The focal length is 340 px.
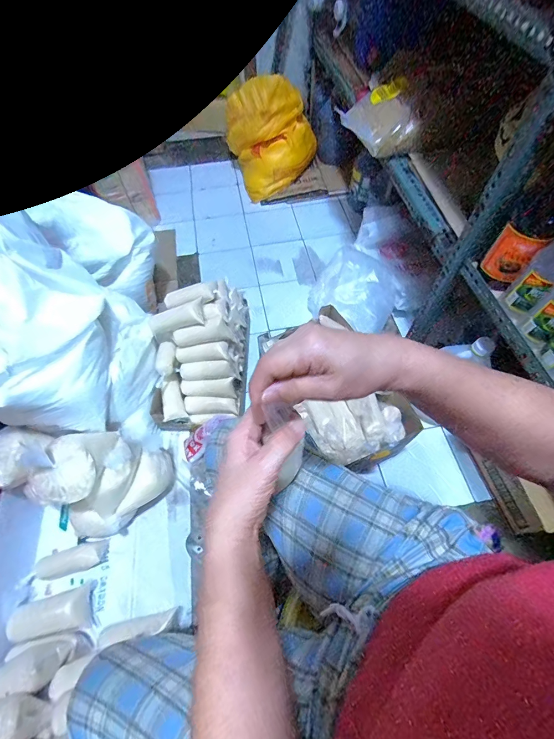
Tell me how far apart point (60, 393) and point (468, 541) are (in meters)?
0.666

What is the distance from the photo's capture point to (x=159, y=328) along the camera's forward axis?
0.816m

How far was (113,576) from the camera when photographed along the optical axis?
2.460ft

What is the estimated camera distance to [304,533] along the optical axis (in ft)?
1.386

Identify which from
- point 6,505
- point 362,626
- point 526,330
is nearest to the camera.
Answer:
point 362,626

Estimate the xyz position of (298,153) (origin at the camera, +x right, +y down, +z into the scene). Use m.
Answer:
(0.086, -0.852, 1.346)

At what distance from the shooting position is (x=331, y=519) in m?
0.418

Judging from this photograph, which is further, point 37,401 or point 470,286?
point 470,286

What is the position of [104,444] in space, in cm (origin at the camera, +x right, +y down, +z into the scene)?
(-35.0, 15.2, 69.3)

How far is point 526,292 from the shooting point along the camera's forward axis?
569 mm

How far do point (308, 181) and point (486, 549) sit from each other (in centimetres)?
139.7

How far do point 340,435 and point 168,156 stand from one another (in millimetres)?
1460

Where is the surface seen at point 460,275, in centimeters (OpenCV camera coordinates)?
(37.2, -19.1, 69.4)

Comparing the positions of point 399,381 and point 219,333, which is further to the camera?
point 219,333

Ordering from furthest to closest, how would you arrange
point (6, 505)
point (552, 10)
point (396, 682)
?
1. point (6, 505)
2. point (552, 10)
3. point (396, 682)

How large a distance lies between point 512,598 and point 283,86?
1.580 meters

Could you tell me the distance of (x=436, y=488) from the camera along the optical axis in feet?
2.761

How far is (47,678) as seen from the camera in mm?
567

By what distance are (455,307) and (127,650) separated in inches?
32.06

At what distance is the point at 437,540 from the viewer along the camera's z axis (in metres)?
0.397

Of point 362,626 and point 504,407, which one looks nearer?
point 504,407

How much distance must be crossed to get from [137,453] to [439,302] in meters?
0.766

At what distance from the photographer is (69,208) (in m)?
0.815
